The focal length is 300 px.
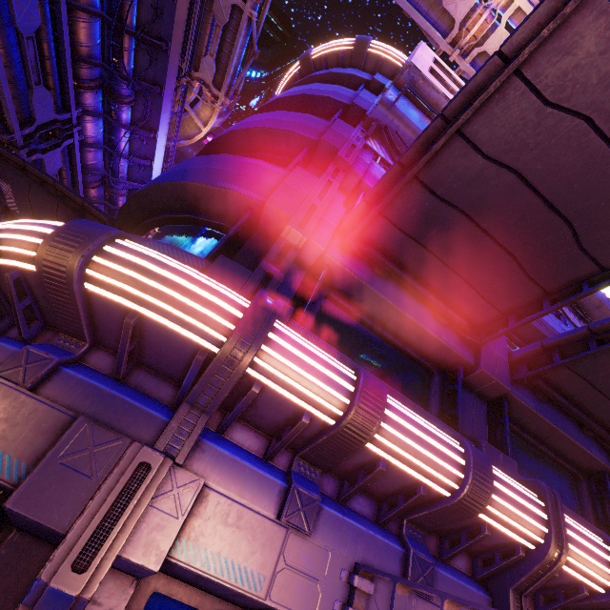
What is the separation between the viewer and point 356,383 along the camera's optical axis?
11.9 feet

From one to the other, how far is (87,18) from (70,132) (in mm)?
3699

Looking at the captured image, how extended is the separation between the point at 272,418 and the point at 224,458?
662mm

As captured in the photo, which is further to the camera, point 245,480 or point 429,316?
point 429,316

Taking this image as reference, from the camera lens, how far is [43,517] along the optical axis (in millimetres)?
2354

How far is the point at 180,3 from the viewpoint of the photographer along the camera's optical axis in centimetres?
960

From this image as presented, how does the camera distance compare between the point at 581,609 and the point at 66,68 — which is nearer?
the point at 581,609

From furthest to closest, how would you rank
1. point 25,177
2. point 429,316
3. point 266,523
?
point 25,177, point 429,316, point 266,523

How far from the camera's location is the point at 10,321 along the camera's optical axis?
3986mm

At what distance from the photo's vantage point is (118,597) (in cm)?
281

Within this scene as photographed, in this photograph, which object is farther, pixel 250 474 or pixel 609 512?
pixel 609 512

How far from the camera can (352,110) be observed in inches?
358

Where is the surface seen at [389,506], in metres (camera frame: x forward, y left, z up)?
(4.22, -1.17, -2.79)

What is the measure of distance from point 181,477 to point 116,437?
0.73 metres

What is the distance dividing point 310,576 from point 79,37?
1524cm

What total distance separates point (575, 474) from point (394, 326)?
6.28 metres

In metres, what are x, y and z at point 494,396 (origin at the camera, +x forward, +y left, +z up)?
(6.67, -4.14, -1.99)

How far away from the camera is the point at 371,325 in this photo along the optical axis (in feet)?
20.6

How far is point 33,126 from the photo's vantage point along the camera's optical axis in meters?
10.0

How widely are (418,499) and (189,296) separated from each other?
3.67 metres

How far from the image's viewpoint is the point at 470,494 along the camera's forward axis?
12.3 feet

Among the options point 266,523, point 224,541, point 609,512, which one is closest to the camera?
point 224,541

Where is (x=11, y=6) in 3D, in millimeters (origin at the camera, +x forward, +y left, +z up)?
(7594, 7297, 7440)
